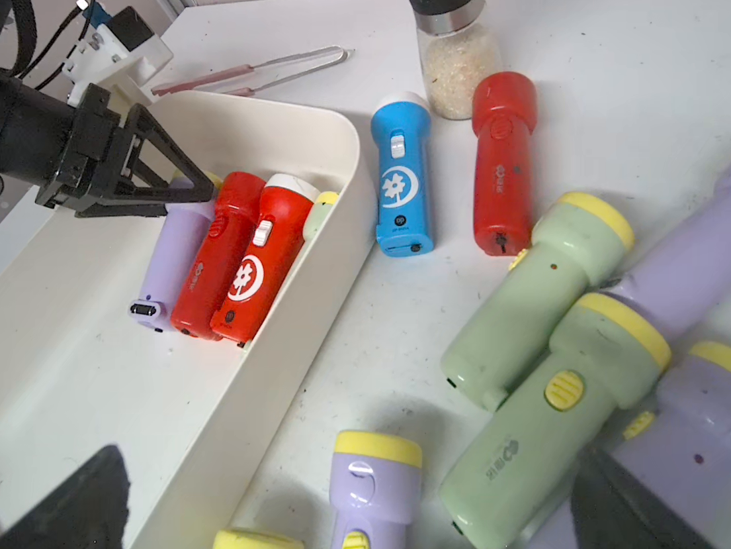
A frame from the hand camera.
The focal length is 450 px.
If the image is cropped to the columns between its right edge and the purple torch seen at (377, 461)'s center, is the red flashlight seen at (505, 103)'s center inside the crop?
Yes

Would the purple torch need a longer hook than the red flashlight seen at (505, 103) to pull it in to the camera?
No

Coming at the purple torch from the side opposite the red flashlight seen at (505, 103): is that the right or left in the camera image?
Left

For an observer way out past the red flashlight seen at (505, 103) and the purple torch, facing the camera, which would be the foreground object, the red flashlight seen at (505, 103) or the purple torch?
The red flashlight

